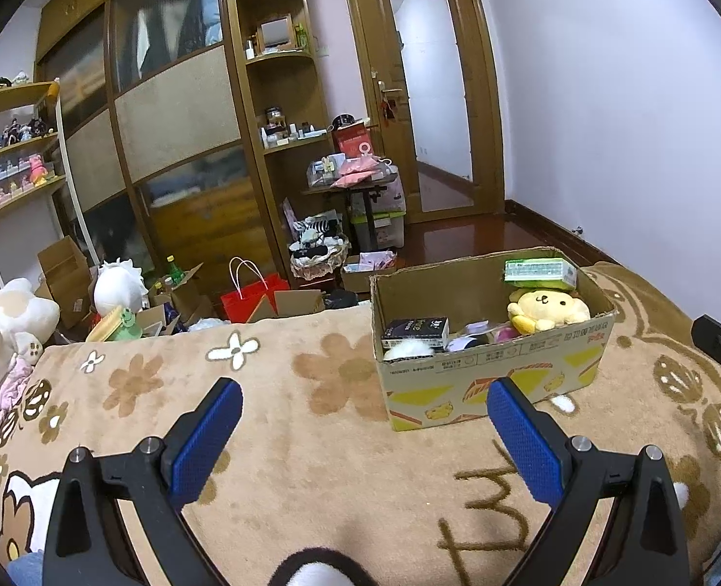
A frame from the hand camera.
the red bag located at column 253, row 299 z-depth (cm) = 92.2
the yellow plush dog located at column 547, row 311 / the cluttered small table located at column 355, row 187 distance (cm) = 102.7
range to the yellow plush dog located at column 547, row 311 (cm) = 25.3
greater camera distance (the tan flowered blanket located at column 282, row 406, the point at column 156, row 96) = point at column 156, row 96
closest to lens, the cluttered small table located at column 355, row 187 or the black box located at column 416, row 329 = black box
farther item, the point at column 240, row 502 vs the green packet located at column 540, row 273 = green packet located at column 540, row 273
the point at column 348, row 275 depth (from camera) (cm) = 131.9
